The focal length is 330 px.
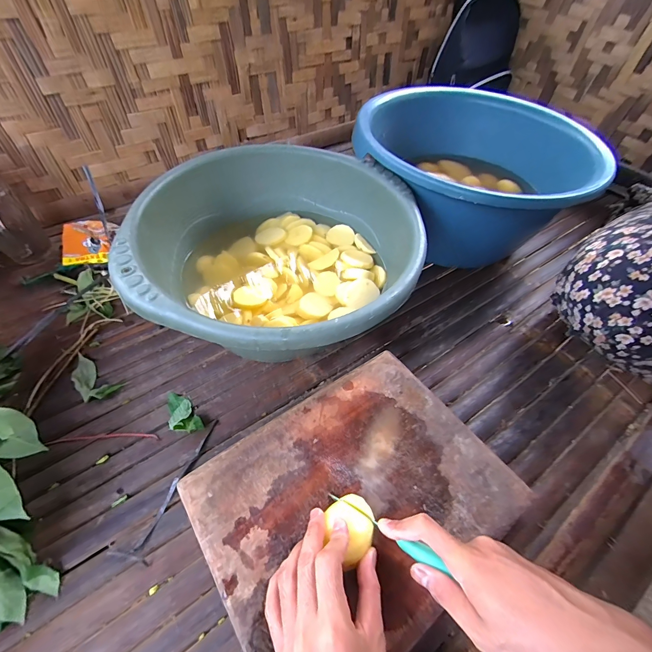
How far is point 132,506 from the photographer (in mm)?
344

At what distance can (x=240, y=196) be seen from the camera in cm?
51.6

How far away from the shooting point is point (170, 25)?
1.735ft

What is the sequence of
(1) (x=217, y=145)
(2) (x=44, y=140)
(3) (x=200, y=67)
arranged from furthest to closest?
(1) (x=217, y=145)
(3) (x=200, y=67)
(2) (x=44, y=140)

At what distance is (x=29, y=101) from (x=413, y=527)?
0.74 meters

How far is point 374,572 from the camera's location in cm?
27.9

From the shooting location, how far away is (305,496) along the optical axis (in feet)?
1.09

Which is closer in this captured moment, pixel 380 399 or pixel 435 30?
pixel 380 399

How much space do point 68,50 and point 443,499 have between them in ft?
2.54

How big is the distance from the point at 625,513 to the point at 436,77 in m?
0.88

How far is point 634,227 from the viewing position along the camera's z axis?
390 mm

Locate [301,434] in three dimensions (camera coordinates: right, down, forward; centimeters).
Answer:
(-2.7, 12.0, 36.7)

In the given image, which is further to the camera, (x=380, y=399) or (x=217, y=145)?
(x=217, y=145)

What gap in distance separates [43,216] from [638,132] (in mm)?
1189

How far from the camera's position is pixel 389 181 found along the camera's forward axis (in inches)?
18.32

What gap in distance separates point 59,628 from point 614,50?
48.62 inches

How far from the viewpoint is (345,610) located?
0.23m

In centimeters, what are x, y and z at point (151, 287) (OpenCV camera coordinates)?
(-17.2, -3.8, 32.7)

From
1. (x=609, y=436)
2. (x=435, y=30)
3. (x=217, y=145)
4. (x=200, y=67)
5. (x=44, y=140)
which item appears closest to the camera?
(x=609, y=436)

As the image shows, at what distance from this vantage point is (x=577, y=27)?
0.71 meters

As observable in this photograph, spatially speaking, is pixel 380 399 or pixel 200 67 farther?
pixel 200 67

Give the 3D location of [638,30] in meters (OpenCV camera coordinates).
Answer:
(0.607, -0.574, 0.646)

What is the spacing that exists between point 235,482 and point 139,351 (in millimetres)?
247
